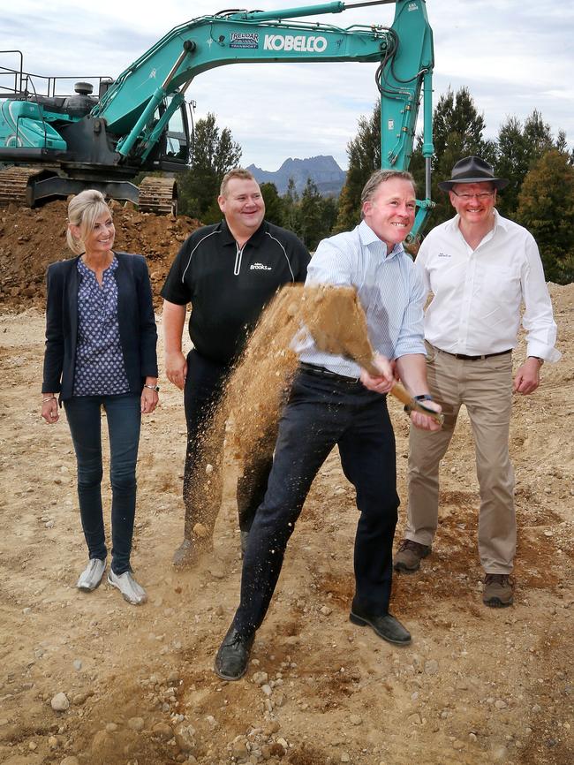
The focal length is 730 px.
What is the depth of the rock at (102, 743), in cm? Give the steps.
Opposite edges: (101, 730), (101, 755)
Physical span: about 9.1 cm
Apparent span = 755 - 730 = 25 px
Depth = focal length * physical span / apparent span = 730 * 9.1 / 25 = 265.7 cm
